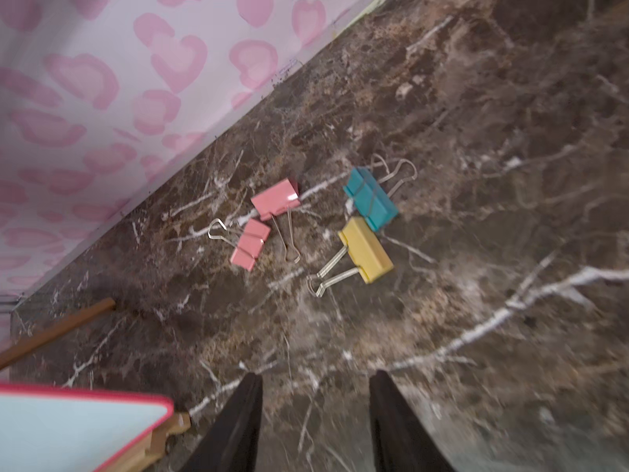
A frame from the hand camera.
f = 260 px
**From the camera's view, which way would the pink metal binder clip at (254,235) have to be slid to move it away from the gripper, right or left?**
left

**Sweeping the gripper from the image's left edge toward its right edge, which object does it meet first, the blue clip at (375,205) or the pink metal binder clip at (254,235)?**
the pink metal binder clip

